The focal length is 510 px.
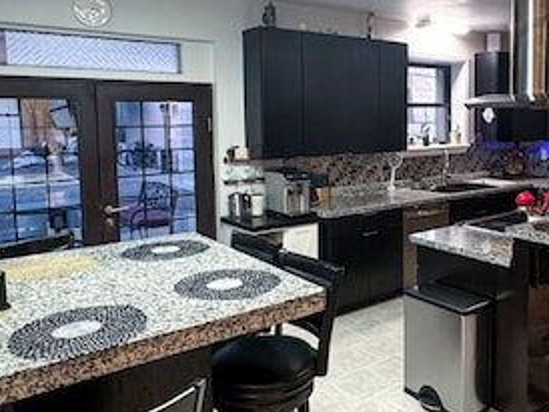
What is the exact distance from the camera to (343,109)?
458 cm

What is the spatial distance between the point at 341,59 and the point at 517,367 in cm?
293

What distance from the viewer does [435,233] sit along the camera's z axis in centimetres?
303

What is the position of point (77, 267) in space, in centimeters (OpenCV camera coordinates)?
(-76, 23, 227)

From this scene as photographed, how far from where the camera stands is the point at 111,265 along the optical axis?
7.43ft

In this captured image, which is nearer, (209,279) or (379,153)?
(209,279)

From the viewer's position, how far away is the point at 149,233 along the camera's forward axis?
420 cm

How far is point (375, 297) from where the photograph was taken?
178 inches

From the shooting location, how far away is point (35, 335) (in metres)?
1.59

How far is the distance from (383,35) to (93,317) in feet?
14.4

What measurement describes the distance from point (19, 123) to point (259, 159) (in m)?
1.74

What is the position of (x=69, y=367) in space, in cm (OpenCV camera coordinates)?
(-48, 39, 142)

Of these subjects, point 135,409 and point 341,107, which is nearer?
point 135,409

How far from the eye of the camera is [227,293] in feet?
5.88

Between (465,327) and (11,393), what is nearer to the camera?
(11,393)

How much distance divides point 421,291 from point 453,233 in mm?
412

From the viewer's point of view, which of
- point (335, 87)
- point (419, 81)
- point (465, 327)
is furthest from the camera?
point (419, 81)

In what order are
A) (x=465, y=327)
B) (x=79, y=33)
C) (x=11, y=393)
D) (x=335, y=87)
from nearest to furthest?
(x=11, y=393)
(x=465, y=327)
(x=79, y=33)
(x=335, y=87)

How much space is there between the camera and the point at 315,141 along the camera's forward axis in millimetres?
4492

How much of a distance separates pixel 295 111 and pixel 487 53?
2844 millimetres

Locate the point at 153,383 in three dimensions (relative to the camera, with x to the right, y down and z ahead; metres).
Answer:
(-0.36, 0.55, 1.79)

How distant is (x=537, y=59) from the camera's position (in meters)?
3.21

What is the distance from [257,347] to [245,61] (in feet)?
9.26
